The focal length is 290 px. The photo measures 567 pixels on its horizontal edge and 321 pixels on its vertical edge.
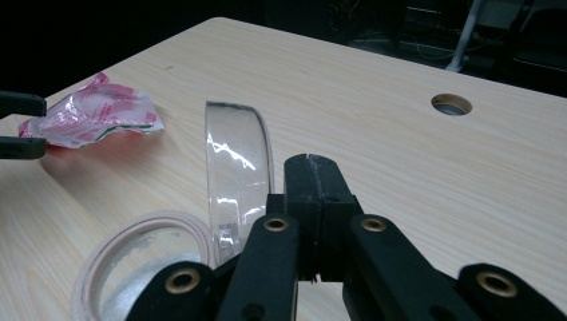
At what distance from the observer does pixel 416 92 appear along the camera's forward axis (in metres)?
0.41

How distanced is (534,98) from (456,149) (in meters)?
0.16

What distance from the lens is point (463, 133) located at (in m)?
0.34

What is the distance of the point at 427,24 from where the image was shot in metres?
1.87

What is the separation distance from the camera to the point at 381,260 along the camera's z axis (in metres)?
0.06

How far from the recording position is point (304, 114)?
0.39m

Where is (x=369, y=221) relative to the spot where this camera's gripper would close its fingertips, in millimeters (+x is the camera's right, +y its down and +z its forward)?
(14, 7, -37)

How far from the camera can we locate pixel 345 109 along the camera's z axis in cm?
39.2

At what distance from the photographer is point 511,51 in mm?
876

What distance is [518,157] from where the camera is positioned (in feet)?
1.02

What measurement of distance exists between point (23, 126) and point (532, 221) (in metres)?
0.58

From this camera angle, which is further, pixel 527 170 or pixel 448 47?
pixel 448 47

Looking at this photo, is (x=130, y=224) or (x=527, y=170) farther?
(x=527, y=170)

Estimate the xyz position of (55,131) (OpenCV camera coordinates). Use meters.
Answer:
(-0.279, -0.036, 0.353)

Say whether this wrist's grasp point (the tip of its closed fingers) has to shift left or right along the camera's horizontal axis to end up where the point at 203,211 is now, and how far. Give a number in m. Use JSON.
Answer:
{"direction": "left", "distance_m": 0.089}

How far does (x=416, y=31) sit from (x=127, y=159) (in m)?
1.97

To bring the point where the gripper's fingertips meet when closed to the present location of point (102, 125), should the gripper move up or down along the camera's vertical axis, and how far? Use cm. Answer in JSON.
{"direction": "up", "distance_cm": 5.2}

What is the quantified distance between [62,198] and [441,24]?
6.997ft

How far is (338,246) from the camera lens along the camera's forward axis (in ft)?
0.27

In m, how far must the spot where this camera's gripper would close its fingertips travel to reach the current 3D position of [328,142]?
0.24

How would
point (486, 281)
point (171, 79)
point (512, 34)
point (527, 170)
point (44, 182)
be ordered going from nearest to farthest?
point (486, 281) → point (527, 170) → point (44, 182) → point (171, 79) → point (512, 34)

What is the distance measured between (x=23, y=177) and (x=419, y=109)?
19.89 inches

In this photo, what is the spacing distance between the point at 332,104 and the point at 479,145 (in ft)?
0.60

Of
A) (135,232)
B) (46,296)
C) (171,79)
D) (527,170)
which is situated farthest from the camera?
(171,79)

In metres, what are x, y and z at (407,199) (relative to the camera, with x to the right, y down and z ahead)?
(0.123, 0.038, 0.285)

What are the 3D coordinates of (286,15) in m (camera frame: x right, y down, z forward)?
(0.024, -0.776, 1.537)

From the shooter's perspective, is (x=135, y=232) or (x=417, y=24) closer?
(x=135, y=232)
